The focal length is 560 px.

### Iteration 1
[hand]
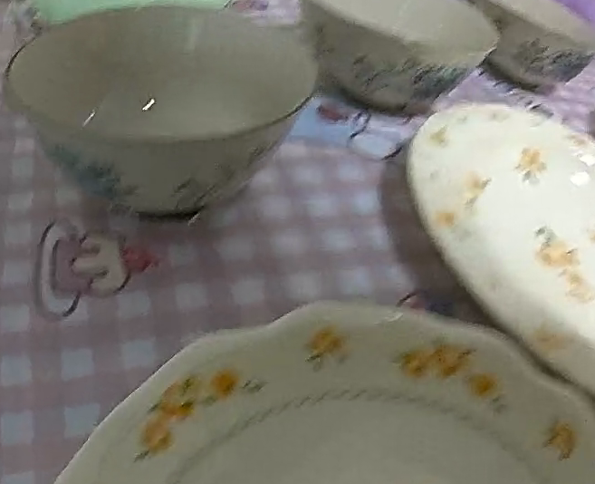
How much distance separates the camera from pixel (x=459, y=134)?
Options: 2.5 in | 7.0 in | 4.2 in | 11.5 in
11.5 in
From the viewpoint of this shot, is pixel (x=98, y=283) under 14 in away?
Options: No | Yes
Yes
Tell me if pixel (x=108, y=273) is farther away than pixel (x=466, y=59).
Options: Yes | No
No
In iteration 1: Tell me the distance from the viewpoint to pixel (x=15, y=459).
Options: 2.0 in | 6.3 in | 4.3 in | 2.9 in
6.3 in

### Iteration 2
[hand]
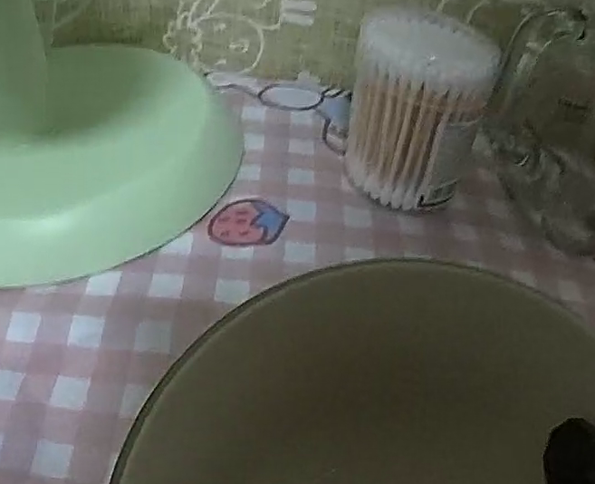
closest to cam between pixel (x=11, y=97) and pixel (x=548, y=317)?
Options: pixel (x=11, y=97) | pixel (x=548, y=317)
pixel (x=548, y=317)

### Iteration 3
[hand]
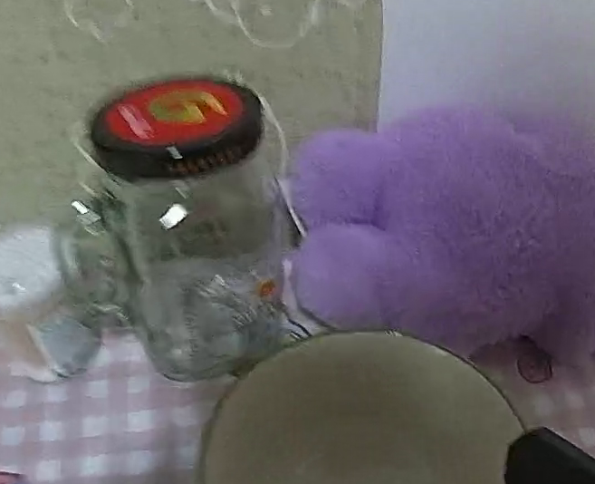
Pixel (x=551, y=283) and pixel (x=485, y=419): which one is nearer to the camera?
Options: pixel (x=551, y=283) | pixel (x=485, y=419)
pixel (x=485, y=419)
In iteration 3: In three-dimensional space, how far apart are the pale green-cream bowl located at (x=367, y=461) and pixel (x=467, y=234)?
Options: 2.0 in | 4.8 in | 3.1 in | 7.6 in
4.8 in
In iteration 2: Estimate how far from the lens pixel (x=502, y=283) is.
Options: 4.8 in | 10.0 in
4.8 in
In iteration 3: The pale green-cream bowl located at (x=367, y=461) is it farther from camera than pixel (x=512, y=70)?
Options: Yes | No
No
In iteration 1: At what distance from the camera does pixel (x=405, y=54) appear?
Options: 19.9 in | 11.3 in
11.3 in
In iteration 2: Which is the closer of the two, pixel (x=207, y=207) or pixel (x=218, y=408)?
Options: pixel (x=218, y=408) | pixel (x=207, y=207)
pixel (x=218, y=408)
